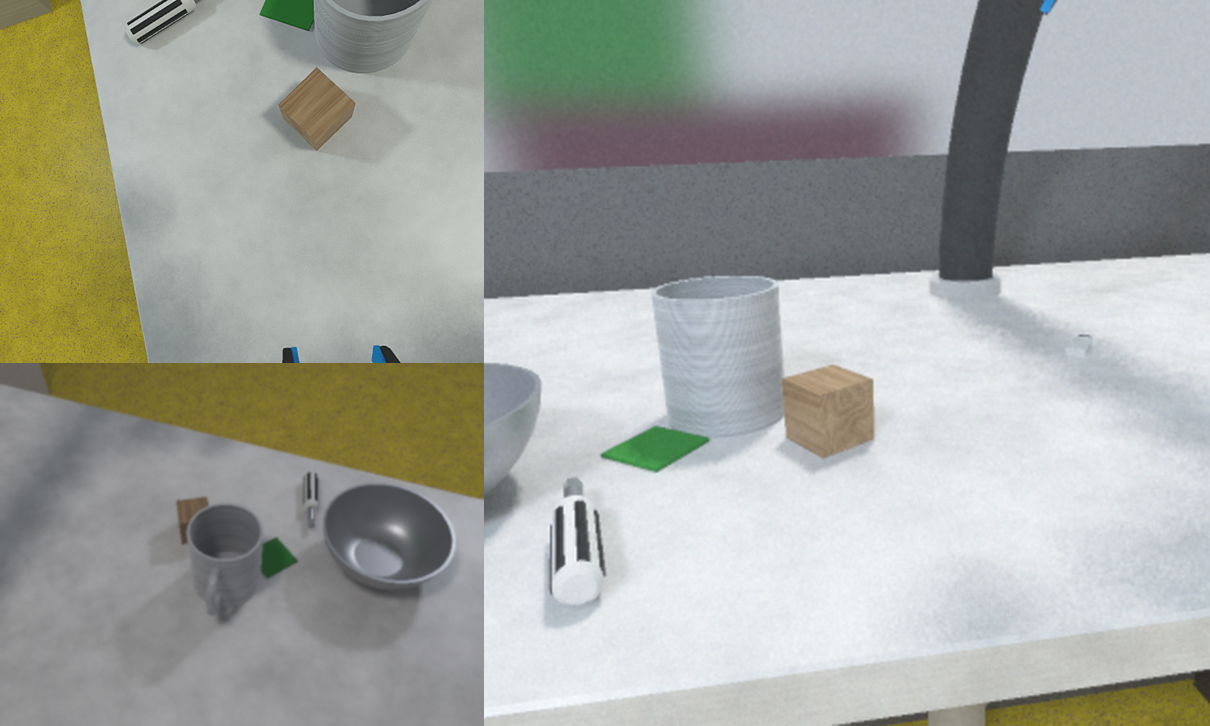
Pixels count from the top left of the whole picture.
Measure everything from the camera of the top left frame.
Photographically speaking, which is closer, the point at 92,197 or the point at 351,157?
the point at 351,157

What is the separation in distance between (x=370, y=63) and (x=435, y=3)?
0.269ft

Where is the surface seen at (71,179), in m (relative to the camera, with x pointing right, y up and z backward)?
(-0.561, 0.006, -1.379)

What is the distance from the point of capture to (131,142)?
38.5 cm

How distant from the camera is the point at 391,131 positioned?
1.122ft

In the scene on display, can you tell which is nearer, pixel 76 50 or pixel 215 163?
pixel 215 163

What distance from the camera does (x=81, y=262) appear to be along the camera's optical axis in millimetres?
1340

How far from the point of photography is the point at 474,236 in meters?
0.322

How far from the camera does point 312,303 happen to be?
13.35 inches

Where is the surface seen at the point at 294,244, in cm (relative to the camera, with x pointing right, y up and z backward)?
(4.4, -5.2, -34.7)

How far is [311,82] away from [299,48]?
6.2 cm

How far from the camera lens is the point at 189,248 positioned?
363 mm

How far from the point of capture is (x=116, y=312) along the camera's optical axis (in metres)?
1.300

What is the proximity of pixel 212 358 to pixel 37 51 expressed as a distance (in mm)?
1435

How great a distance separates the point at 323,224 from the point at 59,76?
53.10 inches

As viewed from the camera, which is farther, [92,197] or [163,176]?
[92,197]

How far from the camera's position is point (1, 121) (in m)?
1.454
